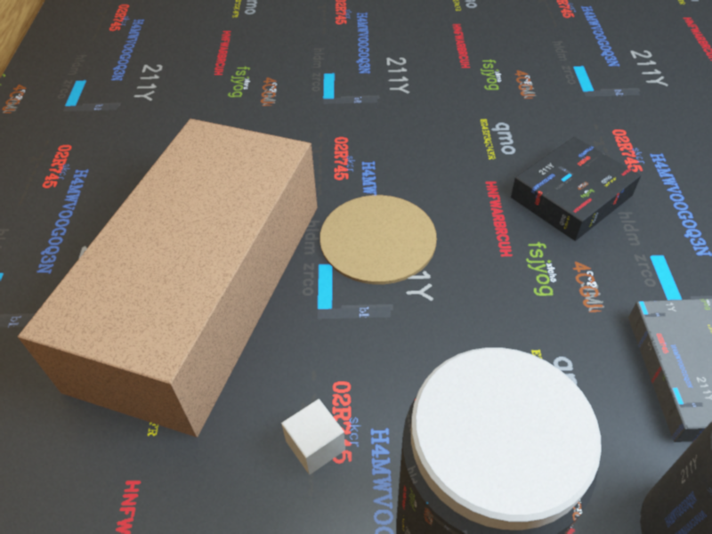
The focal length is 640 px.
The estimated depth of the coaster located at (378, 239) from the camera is 55.7 cm.
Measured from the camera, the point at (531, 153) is 63.0 cm away.
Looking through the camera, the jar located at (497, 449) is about 27.9 cm away.
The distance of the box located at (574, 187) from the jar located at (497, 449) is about 34.4 cm.
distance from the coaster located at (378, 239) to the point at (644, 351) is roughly 22.7 cm
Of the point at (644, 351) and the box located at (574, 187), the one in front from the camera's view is the point at (644, 351).
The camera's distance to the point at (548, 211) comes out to 56.1 cm.
